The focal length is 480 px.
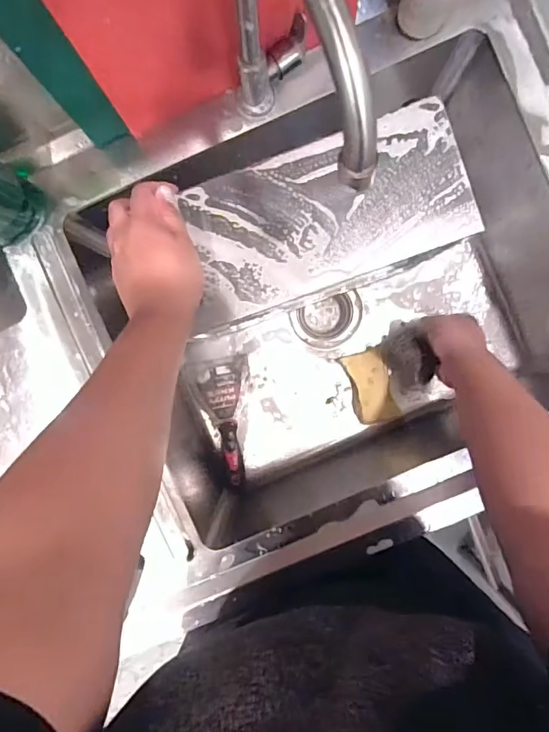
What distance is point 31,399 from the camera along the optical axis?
1.761ft

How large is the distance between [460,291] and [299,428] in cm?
32.6

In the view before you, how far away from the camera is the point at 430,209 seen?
474 millimetres

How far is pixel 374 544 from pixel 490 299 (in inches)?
16.57

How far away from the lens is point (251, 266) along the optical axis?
481 mm

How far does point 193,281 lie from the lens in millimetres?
443

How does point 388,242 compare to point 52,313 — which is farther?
point 52,313

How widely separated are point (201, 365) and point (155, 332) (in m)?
0.35

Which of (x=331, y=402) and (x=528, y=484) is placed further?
(x=331, y=402)

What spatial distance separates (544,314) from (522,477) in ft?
1.06

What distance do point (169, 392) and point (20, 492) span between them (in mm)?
141

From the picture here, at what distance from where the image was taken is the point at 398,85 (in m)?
0.62

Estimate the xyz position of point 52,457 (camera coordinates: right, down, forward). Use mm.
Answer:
(-143, 59, 310)

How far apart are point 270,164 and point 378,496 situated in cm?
36.8

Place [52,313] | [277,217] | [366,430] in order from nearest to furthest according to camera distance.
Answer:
[277,217], [52,313], [366,430]

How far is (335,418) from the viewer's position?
2.466 ft

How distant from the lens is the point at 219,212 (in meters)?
0.48

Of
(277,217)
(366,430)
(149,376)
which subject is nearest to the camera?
(149,376)

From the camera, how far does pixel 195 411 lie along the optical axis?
0.74 metres

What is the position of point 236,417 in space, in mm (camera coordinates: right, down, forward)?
(-59, 80, 749)

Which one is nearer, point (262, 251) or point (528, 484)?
point (528, 484)

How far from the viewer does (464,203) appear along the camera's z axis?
1.548 feet

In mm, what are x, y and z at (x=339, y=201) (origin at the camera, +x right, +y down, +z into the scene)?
(64, -161, 474)
